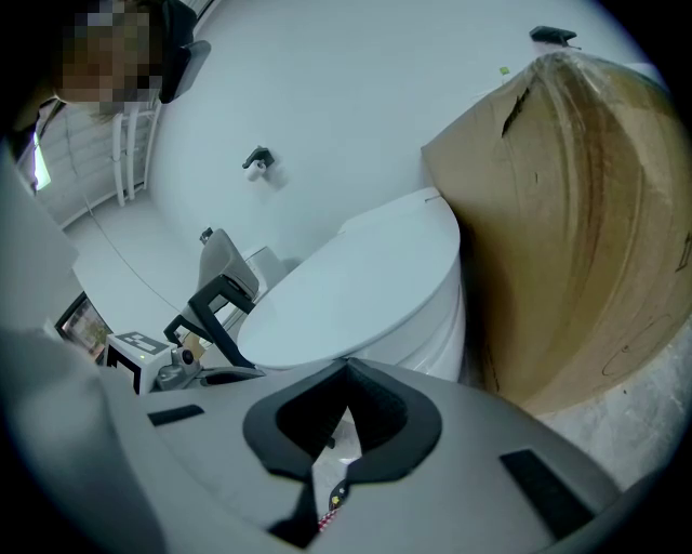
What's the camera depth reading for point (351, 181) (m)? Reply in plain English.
Roughly 0.776 meters from the viewpoint.

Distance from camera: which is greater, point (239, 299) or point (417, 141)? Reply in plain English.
Point (417, 141), I'd say.

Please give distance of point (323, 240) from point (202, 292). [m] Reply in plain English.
~0.838 meters

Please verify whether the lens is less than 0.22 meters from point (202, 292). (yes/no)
No

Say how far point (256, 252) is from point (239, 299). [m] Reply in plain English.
Around 0.702 meters, point to point.

